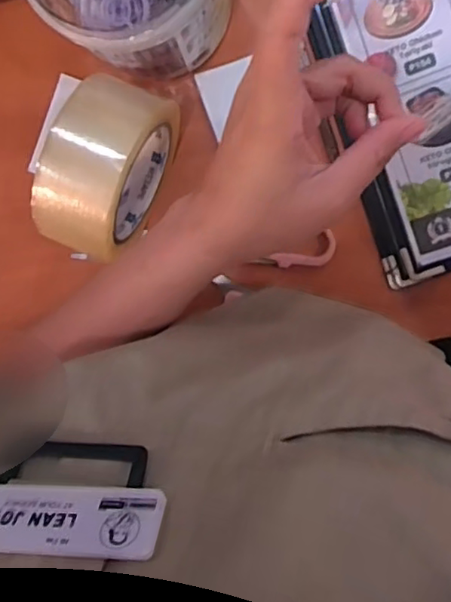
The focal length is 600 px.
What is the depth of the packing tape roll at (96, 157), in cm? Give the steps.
Endpoints: (136, 86), (67, 246)
Physical span ≈ 11.1 cm
Span in the image = sqrt((136 - 67)^2 + (246 - 86)^2) = 174 px
Depth = focal length * physical span / span in the image = 600 * 11.1 / 174 = 38.3 cm
